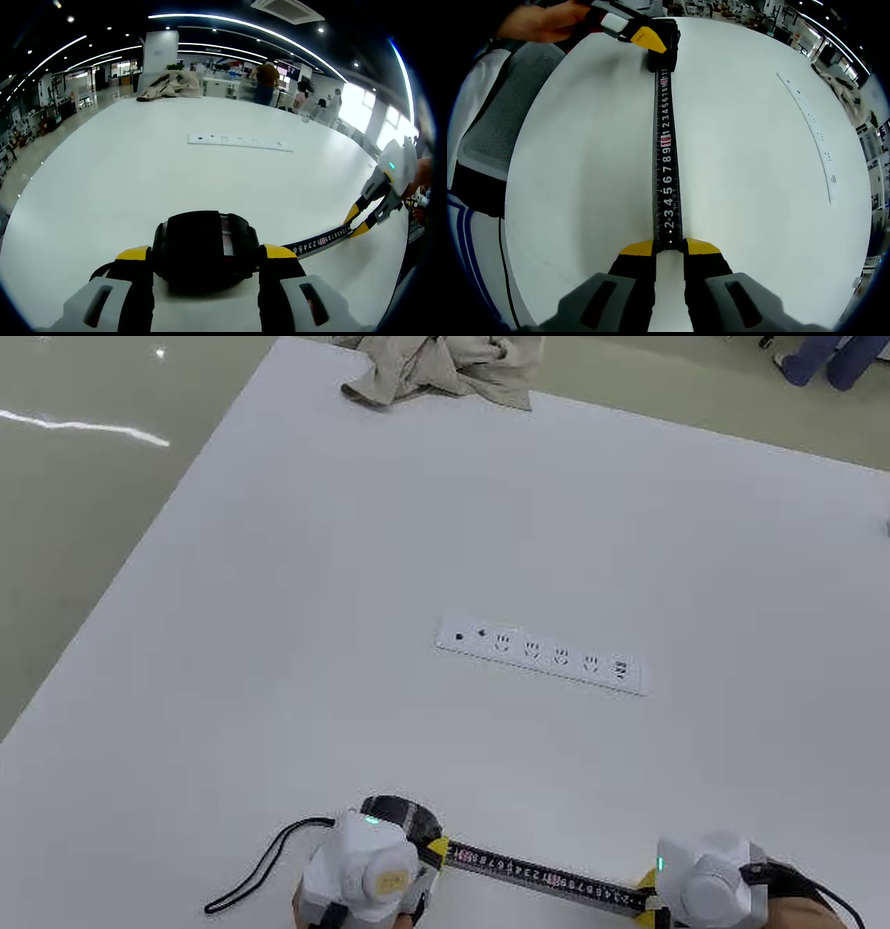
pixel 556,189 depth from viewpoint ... 5.5 inches
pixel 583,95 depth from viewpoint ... 7.2 inches
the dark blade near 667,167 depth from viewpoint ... 5.1 inches
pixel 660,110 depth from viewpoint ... 6.0 inches
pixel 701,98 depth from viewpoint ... 6.9 inches
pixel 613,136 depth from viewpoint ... 6.2 inches
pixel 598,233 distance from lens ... 5.0 inches
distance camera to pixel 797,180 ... 5.6 inches
